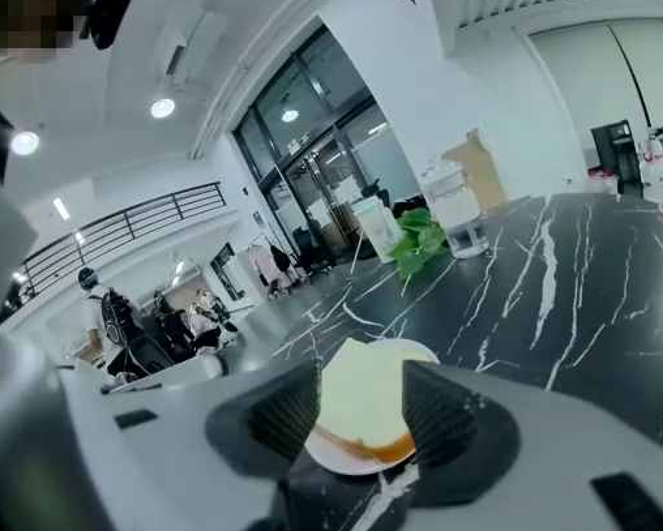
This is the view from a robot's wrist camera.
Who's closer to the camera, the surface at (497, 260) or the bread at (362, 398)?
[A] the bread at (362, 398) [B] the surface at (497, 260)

A

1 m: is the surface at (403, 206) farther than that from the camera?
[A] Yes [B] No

A

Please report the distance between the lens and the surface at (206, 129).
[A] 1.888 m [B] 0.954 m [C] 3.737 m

C

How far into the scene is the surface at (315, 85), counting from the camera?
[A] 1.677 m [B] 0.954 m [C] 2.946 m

C

